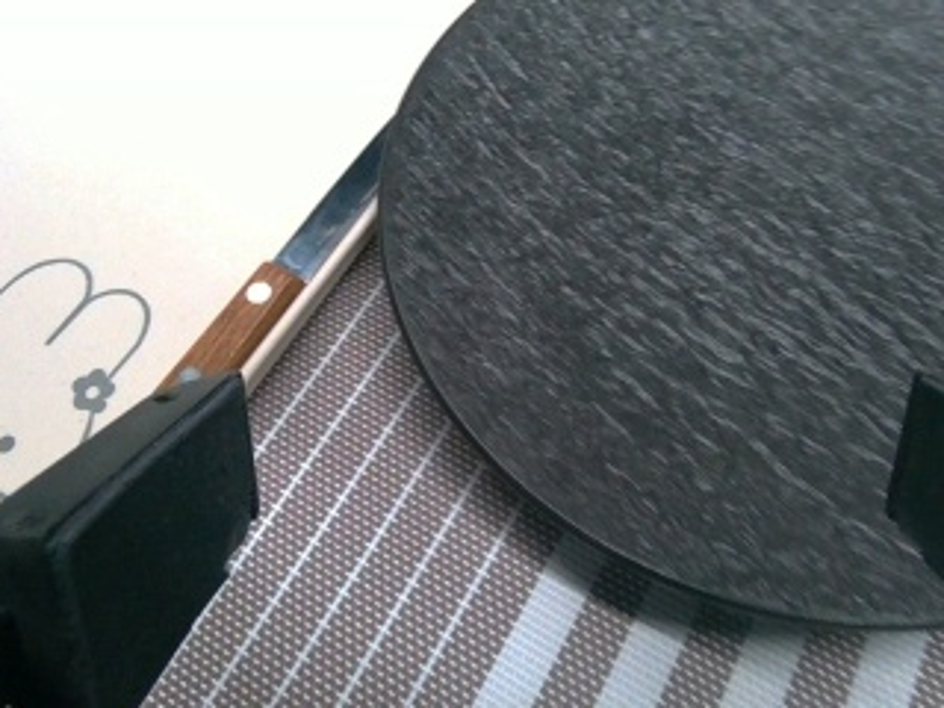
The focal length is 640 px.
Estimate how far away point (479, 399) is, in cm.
14.3
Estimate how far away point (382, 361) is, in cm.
17.2
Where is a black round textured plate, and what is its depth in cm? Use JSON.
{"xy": [747, 205], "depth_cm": 17.4}
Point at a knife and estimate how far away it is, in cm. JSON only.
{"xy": [255, 325], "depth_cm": 16.3}
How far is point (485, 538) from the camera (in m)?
0.152
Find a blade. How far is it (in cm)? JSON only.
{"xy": [346, 199], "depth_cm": 18.1}
